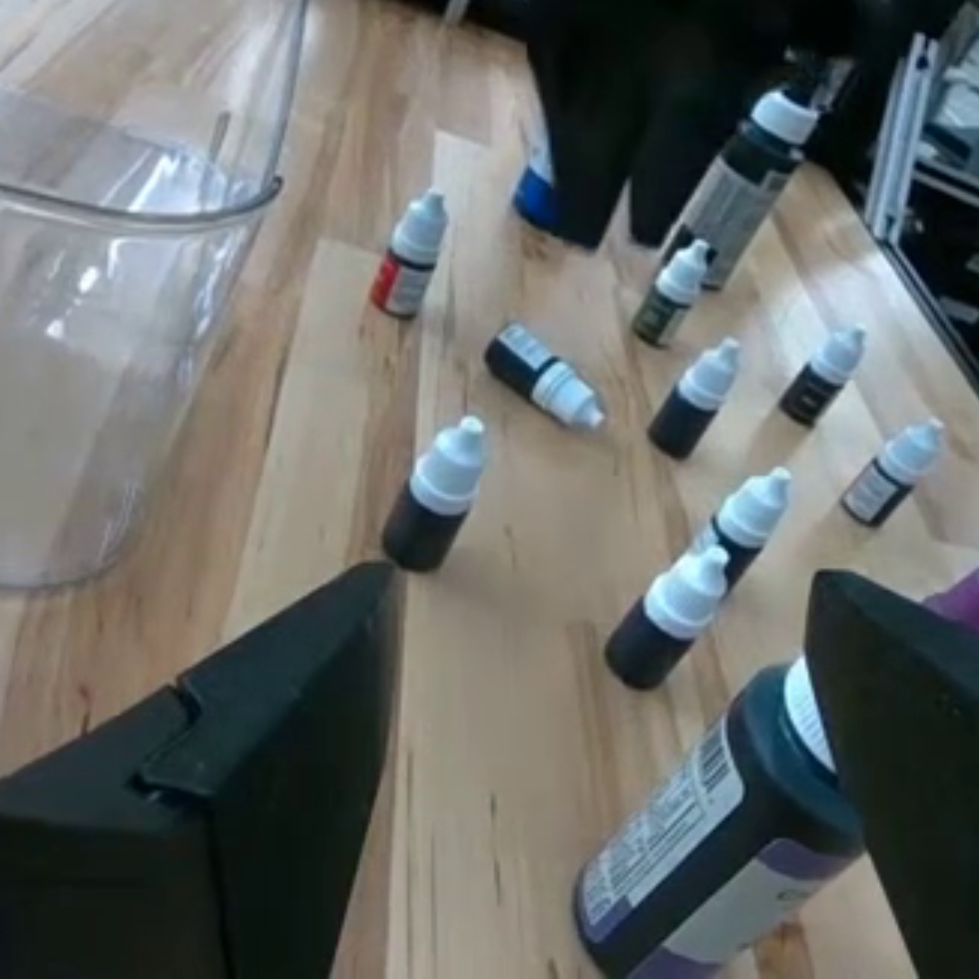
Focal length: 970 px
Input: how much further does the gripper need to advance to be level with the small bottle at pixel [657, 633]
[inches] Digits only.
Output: 5.1
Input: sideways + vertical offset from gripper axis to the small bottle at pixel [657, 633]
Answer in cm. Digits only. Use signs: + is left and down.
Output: -2.2, 7.9
